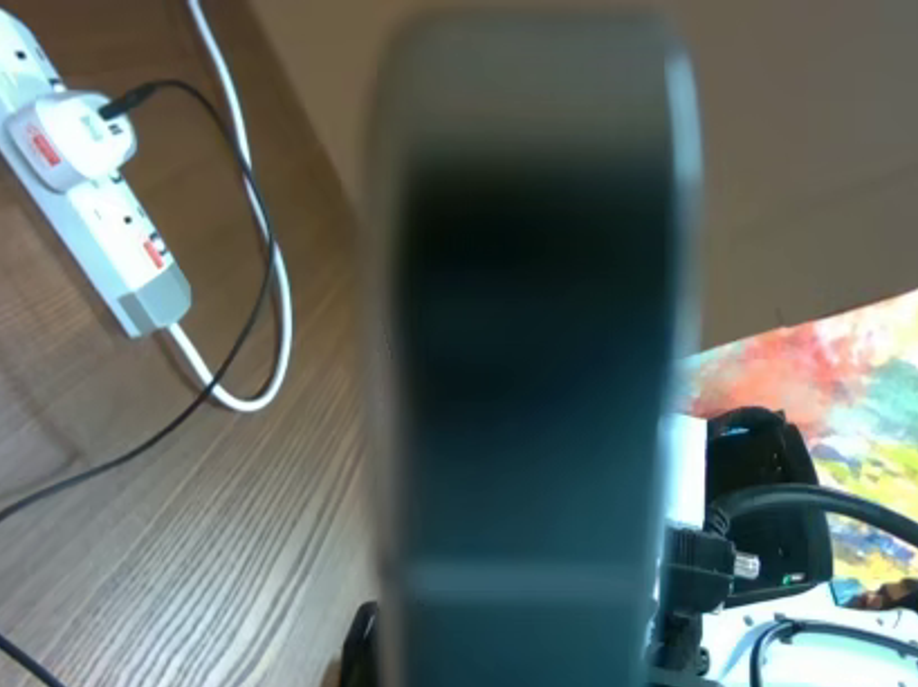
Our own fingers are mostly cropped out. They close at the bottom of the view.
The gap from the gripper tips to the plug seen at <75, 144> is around 45 cm.
